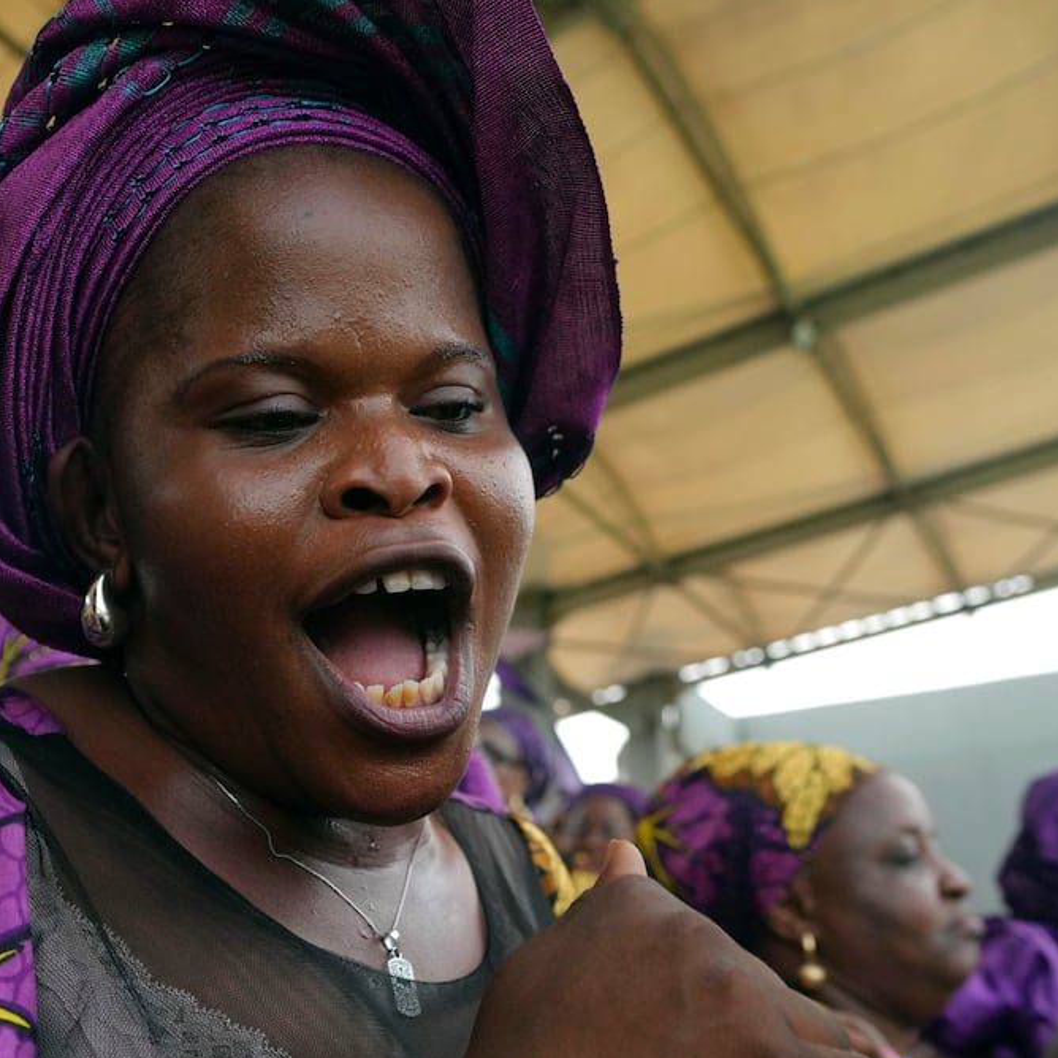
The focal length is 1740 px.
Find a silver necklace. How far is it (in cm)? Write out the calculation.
Pixel: (349, 900)
Edges: (211, 772), (425, 1006)
Apparent size = √((425 − 211)² + (1006 − 772)²) = 317 px
Physical size ≈ 15.2 cm
Depth = focal length × physical size ÷ apparent size = 1740 × 15.2 ÷ 317 = 83.4 cm
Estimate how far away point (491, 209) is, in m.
0.891
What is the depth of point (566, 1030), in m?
0.672
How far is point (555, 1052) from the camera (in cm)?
66.6
